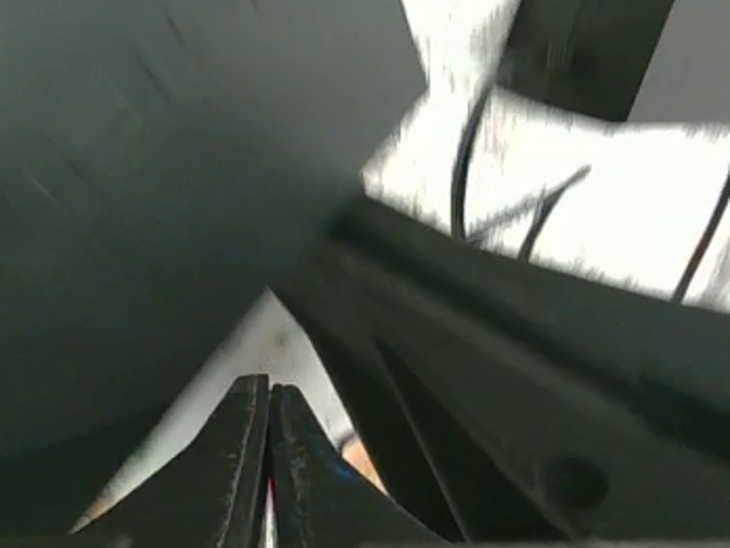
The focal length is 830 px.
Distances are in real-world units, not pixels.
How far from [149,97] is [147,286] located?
2.9cm

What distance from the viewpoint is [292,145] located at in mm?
128

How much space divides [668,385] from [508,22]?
0.408 feet

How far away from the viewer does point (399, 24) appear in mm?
135

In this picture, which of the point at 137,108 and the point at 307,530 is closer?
the point at 307,530

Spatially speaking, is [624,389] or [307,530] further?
[624,389]

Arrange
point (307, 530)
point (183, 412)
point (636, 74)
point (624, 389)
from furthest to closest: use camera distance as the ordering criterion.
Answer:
point (636, 74)
point (183, 412)
point (624, 389)
point (307, 530)

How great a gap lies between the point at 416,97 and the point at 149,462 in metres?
0.094

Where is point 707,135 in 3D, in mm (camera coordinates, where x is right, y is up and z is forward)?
(159, 65, 405)

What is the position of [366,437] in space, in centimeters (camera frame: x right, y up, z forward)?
(0.0, -3.2, 16.2)

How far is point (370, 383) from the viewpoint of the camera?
15.9 centimetres

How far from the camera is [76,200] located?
0.322 feet

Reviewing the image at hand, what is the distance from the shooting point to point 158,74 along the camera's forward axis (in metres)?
0.100

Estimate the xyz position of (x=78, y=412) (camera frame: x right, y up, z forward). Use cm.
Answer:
(-4.2, -2.0, 11.5)

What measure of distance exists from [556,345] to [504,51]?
0.368 feet

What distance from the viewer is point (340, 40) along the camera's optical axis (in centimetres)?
12.5

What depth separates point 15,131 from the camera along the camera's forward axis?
0.087 meters

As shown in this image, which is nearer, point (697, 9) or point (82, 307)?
point (82, 307)

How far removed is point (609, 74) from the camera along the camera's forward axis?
7.90 inches

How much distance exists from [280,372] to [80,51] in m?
0.122

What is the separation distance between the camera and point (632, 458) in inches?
4.47

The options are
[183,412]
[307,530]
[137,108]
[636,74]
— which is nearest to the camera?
[307,530]

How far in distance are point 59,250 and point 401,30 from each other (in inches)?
2.68
